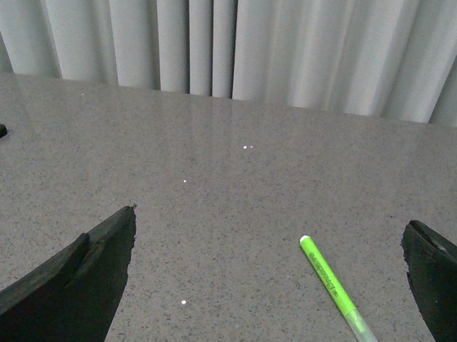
[request] Which direction, left or right, aligns the end effector with the green marker at (333, 286)?
[A] left [B] right
[reply] B
[request] How far is the green marker at (333, 286) from where the picture was taken?
[A] 64 mm [B] 191 mm [C] 111 mm [D] 330 mm
[reply] D
[request] how far is the green marker at (333, 286) off the gripper line vertically in the hand cam
[A] up 216 mm [B] down 216 mm
[reply] B
